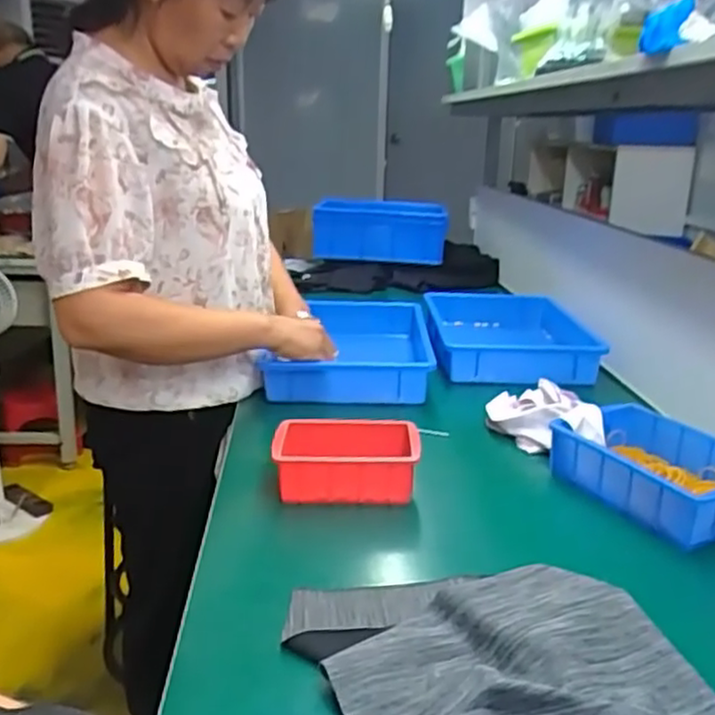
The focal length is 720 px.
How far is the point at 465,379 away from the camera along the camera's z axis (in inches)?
41.88

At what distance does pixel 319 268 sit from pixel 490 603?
4.181 ft

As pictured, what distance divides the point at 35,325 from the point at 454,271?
1.357 metres

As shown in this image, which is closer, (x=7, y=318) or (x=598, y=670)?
(x=598, y=670)

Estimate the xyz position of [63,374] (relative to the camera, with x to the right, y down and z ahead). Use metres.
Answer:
(-0.991, 0.058, 2.416)

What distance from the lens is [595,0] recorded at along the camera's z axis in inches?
46.15

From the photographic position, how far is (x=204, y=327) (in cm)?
87.6

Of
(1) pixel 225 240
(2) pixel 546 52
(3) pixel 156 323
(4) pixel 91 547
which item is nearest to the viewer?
(3) pixel 156 323

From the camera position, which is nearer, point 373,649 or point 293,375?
point 373,649

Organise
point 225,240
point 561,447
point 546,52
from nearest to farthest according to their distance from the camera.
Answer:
point 561,447 → point 225,240 → point 546,52

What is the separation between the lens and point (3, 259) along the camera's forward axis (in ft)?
7.292

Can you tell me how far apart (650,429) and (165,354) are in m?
0.574

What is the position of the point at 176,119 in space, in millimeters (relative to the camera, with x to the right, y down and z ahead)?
(-235, -309, 930)

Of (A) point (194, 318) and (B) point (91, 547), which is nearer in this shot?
(A) point (194, 318)

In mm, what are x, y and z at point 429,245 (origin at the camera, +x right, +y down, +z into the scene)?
(174, -268, 1718)

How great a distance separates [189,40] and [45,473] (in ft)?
6.215

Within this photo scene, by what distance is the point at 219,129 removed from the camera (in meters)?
1.006

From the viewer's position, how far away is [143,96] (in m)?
0.889

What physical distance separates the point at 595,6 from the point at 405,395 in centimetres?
73.4

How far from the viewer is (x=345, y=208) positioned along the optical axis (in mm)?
1711

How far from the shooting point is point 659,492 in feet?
2.179

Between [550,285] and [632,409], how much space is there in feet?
2.924

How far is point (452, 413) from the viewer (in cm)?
107.3
